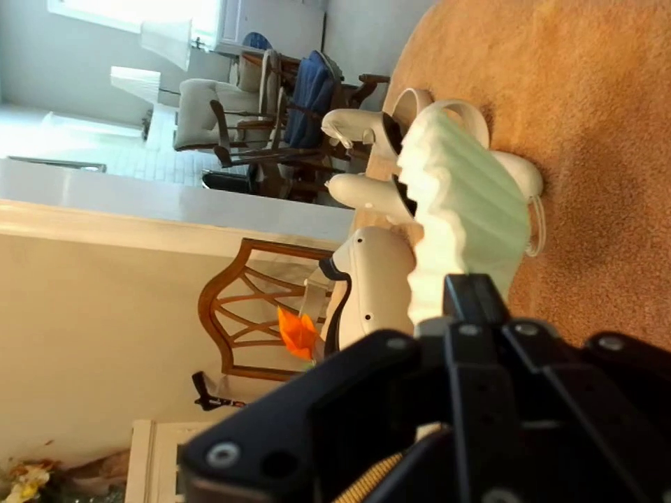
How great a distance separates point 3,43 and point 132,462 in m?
4.260

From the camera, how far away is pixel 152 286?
1761 mm

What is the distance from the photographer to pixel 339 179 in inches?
22.26

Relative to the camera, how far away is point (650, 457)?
7.3cm

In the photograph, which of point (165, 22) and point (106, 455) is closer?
point (106, 455)

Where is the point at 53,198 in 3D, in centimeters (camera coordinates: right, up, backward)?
(-84.8, 16.2, -161.8)

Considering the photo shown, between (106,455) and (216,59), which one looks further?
(216,59)

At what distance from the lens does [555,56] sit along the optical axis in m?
0.425

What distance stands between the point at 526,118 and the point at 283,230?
52.10 inches

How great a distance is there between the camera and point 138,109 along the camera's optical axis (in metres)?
5.162

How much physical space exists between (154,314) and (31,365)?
1.482 ft

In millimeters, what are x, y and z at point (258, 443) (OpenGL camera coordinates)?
(-13, -33, -89)

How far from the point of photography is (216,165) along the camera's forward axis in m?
4.205

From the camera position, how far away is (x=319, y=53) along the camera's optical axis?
2.830 metres

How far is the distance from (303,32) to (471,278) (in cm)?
460.4

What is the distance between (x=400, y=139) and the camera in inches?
25.68

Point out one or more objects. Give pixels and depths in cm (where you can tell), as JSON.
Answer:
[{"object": "tan cloth", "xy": [662, 175], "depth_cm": 31.7}, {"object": "thin fluted bowl", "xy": [479, 189]}]

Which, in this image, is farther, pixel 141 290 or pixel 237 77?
pixel 237 77
